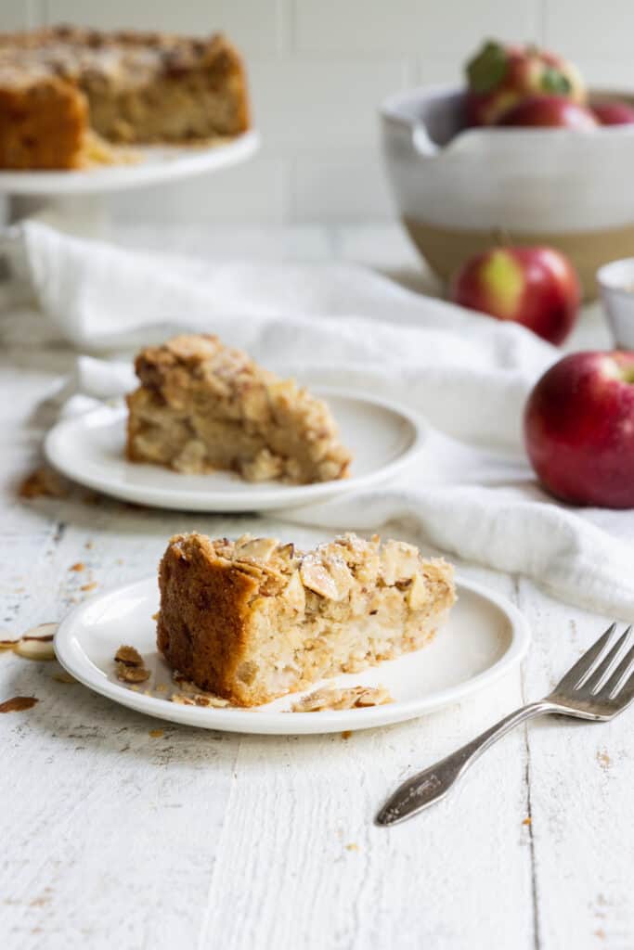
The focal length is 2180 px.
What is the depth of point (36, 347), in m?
1.298
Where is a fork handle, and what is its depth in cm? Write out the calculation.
Position in the image: (451, 767)
Edges: (378, 823), (547, 699)
Apparent span = sqrt((547 - 378)^2 + (823 - 699)^2) = 210 px
True span: about 7.0 cm
Distance = focal length * true span / apparent span = 2180 * 7.0 / 210 = 72.7 cm
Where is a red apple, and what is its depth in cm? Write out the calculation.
Position in the image: (522, 288)
Edges: (459, 273), (578, 302)
Apparent span = sqrt((578 - 459)^2 + (302 - 273)^2) = 122 px
True span: about 7.2 cm
Distance = focal length * true span / apparent span = 2180 * 7.2 / 122 = 128.7 cm
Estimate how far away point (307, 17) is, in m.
1.696
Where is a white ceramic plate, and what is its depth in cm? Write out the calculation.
Position in the image: (405, 676)
Edges: (58, 658), (515, 665)
Apparent span = sqrt((515 - 58)^2 + (665 - 658)^2) = 457 px
True span: about 16.5 cm
Distance = focal length * true span / apparent span = 2180 * 16.5 / 457 = 78.7 cm
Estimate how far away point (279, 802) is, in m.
0.726
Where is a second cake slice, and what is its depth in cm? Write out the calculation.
Position in the image: (228, 417)
Edges: (139, 388), (350, 456)
Apparent span = sqrt((350 - 139)^2 + (456 - 388)^2) = 222 px
True span: about 10.3 cm
Distance = focal length * true span / apparent span = 2180 * 10.3 / 222 = 101.1 cm
